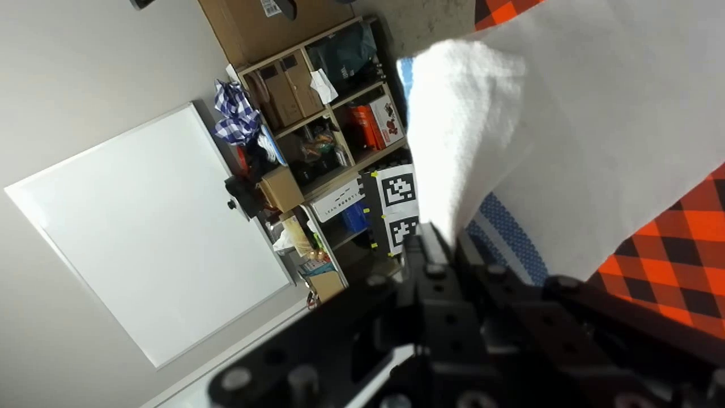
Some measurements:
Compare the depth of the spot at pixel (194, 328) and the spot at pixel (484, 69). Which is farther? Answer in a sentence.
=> It would be the spot at pixel (194, 328).
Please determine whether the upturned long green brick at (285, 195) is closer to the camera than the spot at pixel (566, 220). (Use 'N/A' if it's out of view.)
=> N/A
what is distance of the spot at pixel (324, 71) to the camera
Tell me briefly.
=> 1.98 m or so.
